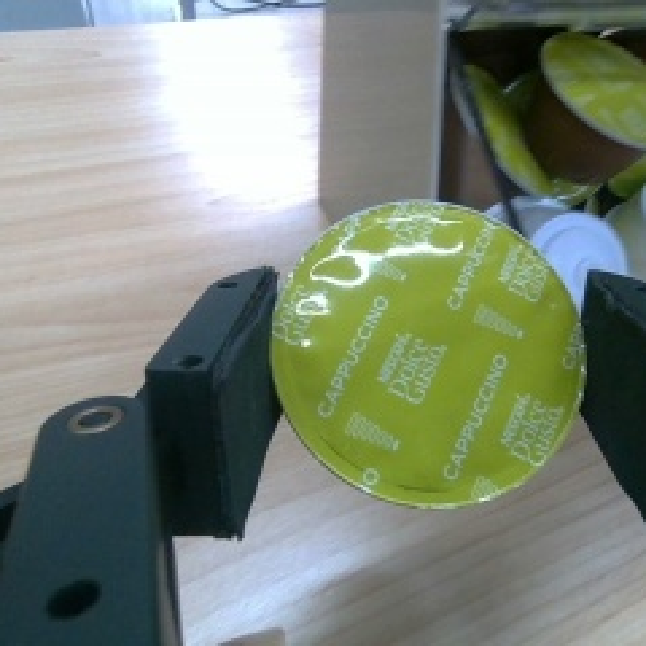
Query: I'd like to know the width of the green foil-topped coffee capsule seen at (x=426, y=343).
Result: approximately 4.7 centimeters
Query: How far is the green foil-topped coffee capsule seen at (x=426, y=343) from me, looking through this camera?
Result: approximately 8.6 centimeters
